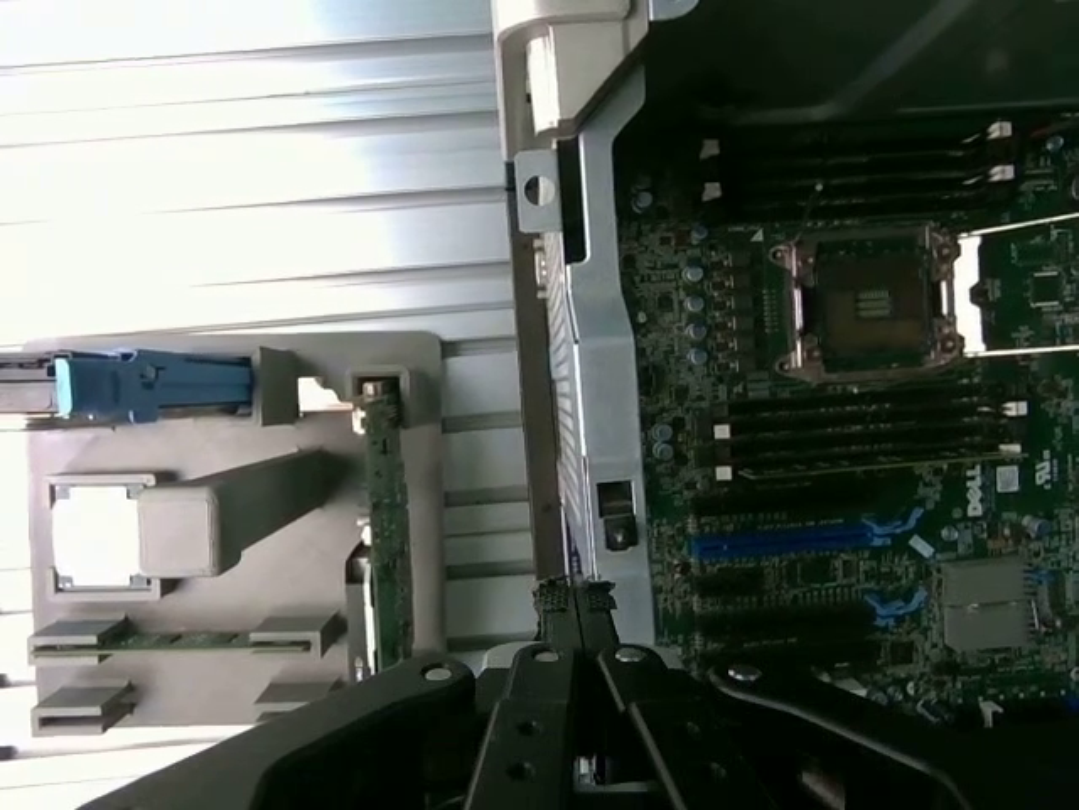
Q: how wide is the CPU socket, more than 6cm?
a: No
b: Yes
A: b
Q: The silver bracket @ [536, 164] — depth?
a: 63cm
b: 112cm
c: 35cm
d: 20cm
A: d
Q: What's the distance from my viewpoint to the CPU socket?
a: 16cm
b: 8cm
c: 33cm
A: c
